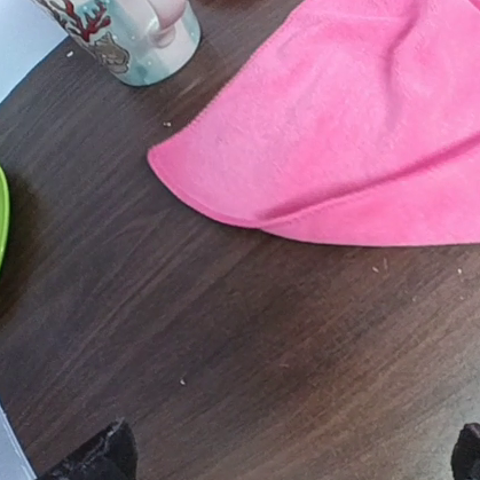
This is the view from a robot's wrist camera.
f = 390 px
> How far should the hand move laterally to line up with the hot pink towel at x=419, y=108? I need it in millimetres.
Right 74 millimeters.
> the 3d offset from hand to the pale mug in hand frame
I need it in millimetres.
Left 96 millimeters, up 137 millimeters, forward 157 millimeters.
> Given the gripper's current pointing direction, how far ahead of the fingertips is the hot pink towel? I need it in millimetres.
165 millimeters.
